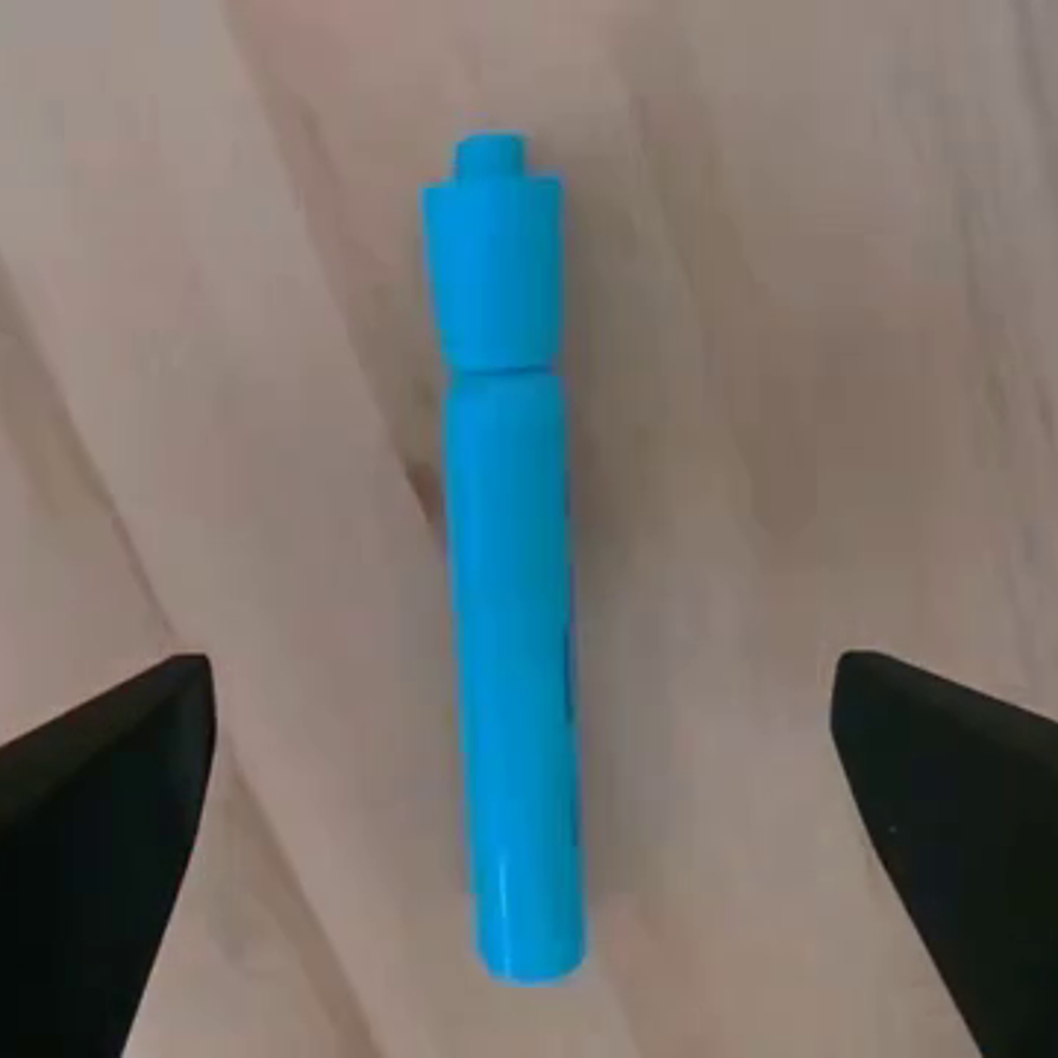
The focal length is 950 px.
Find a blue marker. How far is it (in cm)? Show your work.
Position in the image: (504, 559)
Endpoints: (490, 133), (517, 985)
Span in the image = sqrt((517 - 490)^2 + (985 - 133)^2) = 852 px
Physical span: about 12.5 cm
Distance = focal length * physical span / span in the image = 950 * 12.5 / 852 = 13.9 cm
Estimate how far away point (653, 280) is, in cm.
13.3
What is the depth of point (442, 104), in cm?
12.9
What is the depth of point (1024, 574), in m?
0.139
